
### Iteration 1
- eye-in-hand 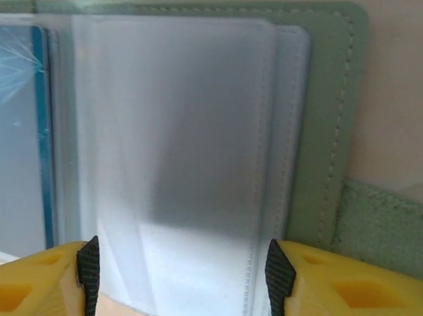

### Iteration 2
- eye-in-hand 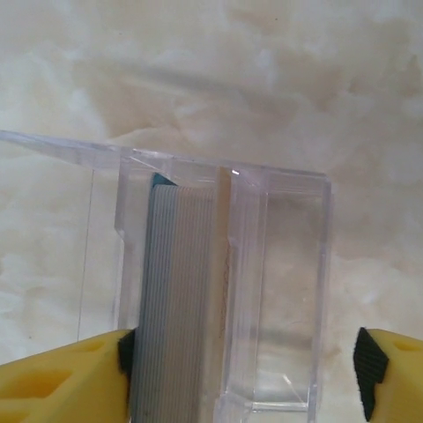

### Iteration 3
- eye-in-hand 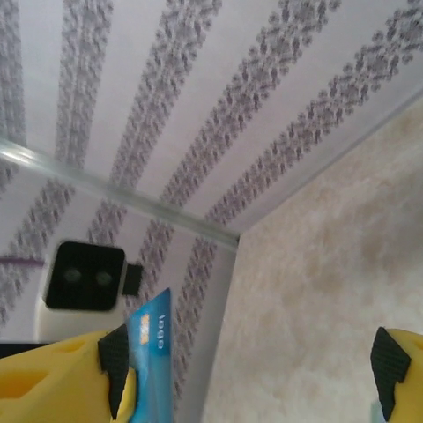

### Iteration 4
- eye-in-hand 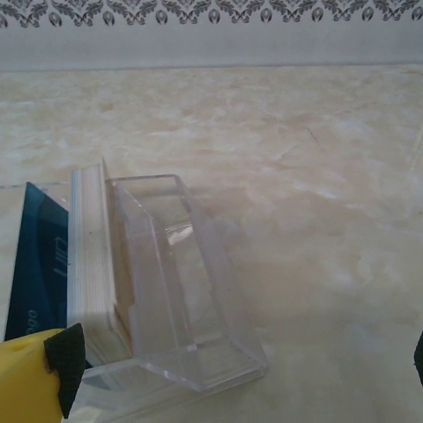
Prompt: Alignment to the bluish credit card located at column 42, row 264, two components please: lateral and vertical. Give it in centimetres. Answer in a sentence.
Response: You'd go 7 cm left and 0 cm up.

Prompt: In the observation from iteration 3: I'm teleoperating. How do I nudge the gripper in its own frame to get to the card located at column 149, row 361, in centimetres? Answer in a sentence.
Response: Move 4 cm left, 3 cm down and 2 cm forward.

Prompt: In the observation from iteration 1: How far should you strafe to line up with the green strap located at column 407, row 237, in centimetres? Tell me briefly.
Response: Something like 5 cm right.

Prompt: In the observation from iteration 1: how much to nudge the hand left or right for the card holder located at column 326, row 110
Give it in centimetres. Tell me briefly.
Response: Close to 3 cm right.

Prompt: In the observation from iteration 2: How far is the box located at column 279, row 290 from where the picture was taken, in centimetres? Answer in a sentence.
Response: I'd estimate 16 cm.

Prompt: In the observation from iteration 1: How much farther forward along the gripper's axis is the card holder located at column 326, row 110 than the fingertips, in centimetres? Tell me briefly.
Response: Around 1 cm to go.

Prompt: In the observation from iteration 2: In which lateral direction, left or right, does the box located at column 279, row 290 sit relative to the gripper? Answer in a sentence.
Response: The answer is right.

